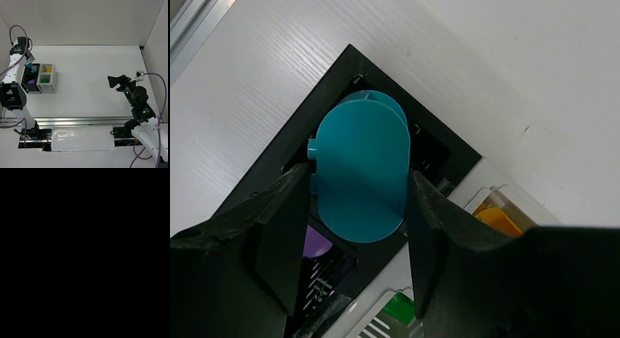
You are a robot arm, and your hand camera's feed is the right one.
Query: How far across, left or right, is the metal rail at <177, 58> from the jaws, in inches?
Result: left 7.4 inches
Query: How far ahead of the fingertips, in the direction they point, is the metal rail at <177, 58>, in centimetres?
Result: 18.3 centimetres
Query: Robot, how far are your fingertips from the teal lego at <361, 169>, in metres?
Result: 0.006 metres
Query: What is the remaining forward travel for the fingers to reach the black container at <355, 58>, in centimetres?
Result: 7.6 centimetres
